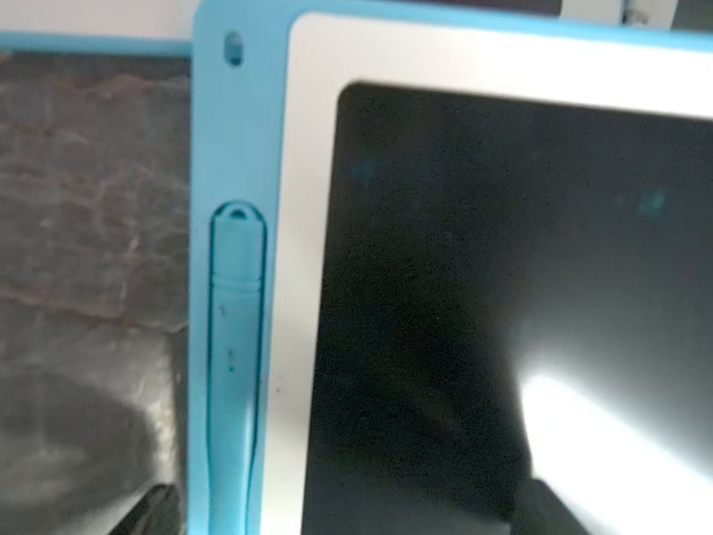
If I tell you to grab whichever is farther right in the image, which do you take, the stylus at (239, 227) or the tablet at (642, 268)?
The tablet

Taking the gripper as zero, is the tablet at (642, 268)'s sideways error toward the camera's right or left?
Right

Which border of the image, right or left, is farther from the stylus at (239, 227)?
Right

